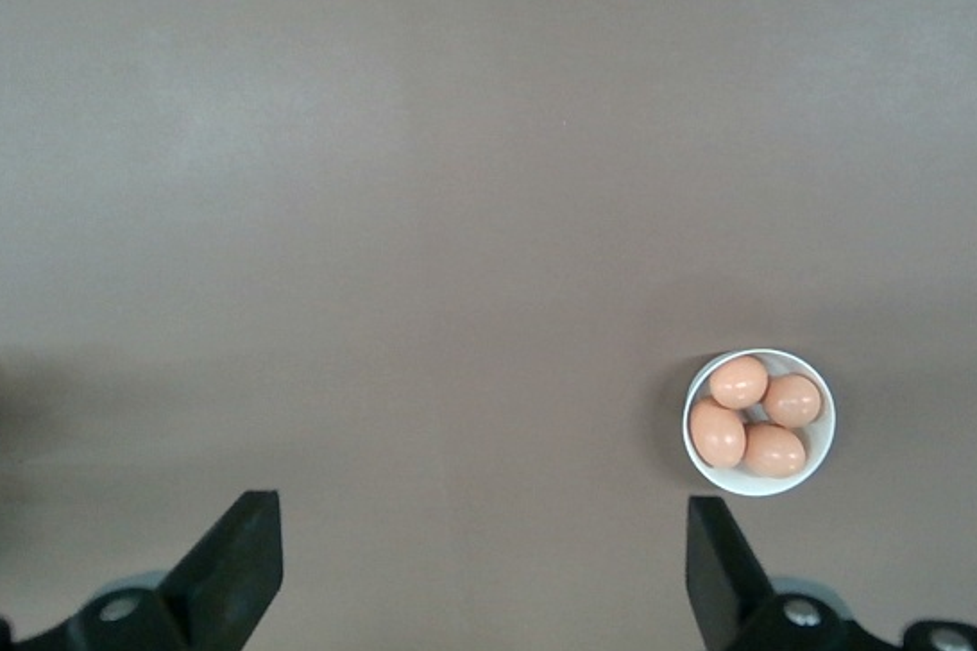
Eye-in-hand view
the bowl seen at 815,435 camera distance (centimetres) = 55
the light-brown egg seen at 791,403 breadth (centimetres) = 4
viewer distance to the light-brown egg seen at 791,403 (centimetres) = 53
